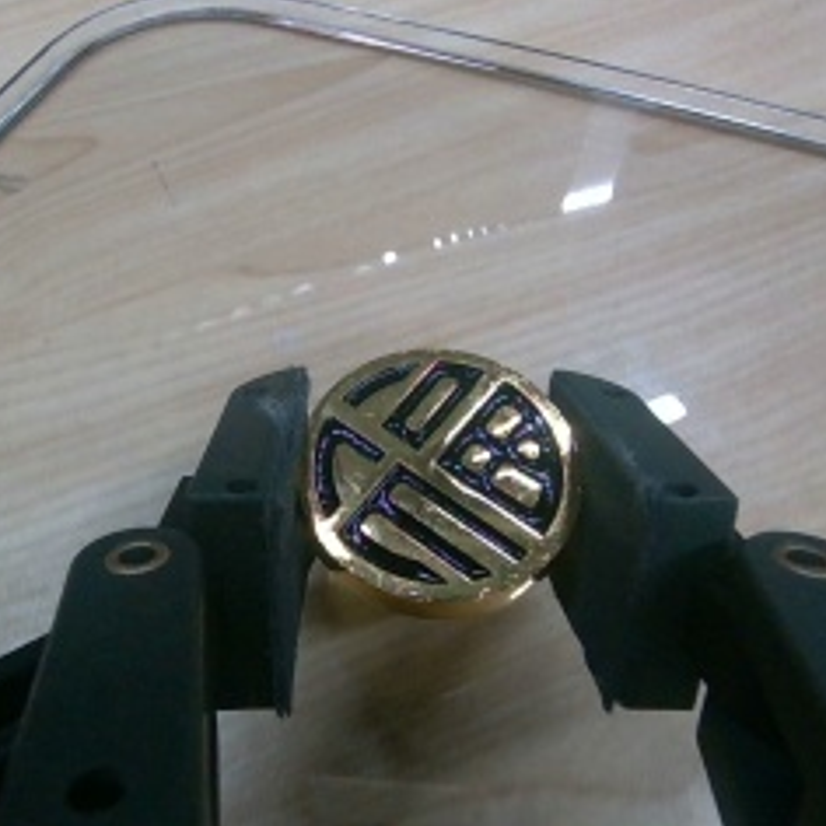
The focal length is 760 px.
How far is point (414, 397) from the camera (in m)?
0.096
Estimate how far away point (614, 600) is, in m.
0.081
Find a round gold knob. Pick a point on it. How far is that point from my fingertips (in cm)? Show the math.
Where the fingertips would meet: pixel (421, 460), depth ≈ 11.4 cm
Round gold knob: pixel (442, 481), depth ≈ 9.1 cm
Forward = object depth − fingertip depth = 9.1 − 11.4 = -2.3 cm
Right of the fingertips ≈ 0.1 cm
Down from the fingertips ≈ 0.1 cm
Straight-line distance = √(forward² + right² + down²) = √((-2.3)² + 0.1² + 0.1²) = 2.3 cm
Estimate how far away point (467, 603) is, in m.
0.084
